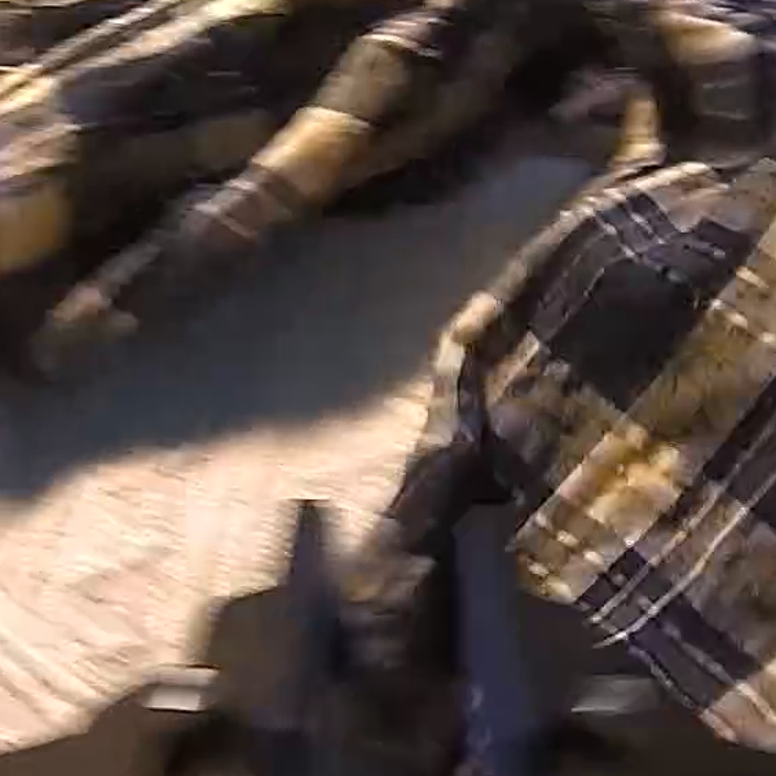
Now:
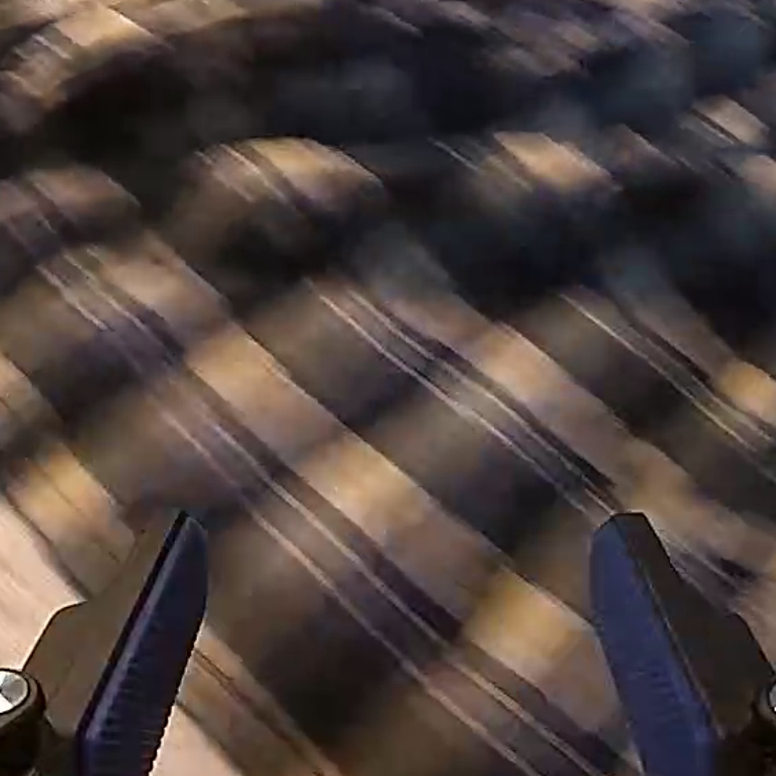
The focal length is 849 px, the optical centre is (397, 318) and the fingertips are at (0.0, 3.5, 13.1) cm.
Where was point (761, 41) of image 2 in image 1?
out of view
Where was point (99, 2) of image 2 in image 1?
[207, 0]
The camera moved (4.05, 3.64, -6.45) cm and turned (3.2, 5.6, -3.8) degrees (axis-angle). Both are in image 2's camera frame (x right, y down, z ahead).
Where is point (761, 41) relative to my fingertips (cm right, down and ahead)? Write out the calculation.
Same point in image 1: out of view, so can't triangulate
Estimated depth ≈ 28.8 cm
Right of the camera ≈ 13.8 cm
Down from the camera ≈ -10.5 cm
Offset = (right, down, depth) - fingertips = (13.8, -10.5, 28.8) - (0.0, 3.5, 13.1) = (13.8, -14.0, 15.7) cm
Is that point where the fingertips would close? no
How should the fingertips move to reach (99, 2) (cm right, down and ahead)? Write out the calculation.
Same point in image 1: (207, 0)
Lens distortion: too large to triangulate
Estimated depth ≈ 23.1 cm
Right of the camera ≈ -8.9 cm
Down from the camera ≈ -9.5 cm
Offset = (right, down, depth) - fingertips = (-8.9, -9.5, 23.1) - (0.0, 3.5, 13.1) = (-8.9, -13.0, 10.0) cm
Is that point where the fingertips would close? no
